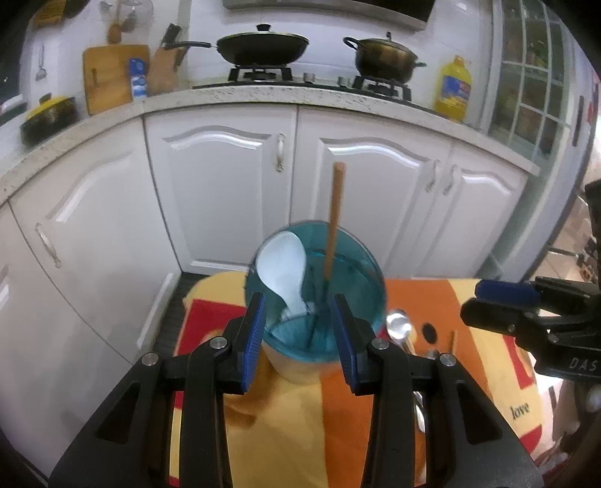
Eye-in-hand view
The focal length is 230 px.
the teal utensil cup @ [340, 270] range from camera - 226 mm
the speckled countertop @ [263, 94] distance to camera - 452 mm
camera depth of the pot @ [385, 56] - 535 mm
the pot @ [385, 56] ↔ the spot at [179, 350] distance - 928 mm
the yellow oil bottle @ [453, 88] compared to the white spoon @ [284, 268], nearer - the white spoon
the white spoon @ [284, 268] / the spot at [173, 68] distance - 996 mm
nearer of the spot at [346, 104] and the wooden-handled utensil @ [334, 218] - the wooden-handled utensil @ [334, 218]
